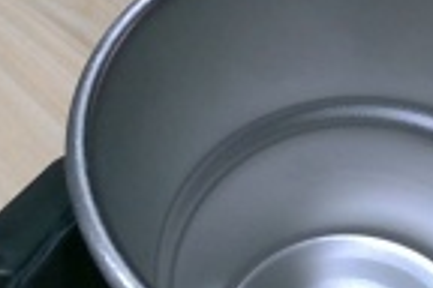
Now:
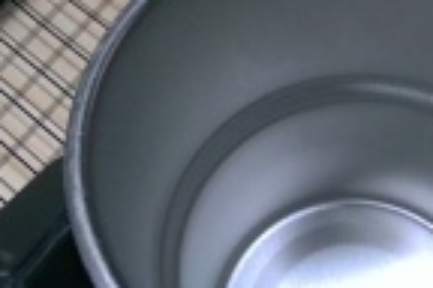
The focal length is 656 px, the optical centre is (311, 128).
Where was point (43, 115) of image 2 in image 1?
out of view
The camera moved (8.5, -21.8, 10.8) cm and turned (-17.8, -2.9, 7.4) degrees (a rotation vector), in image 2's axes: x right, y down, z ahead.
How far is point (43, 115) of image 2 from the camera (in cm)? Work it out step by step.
Same point in image 1: out of view, so can't triangulate
Estimated depth ≈ 22.0 cm
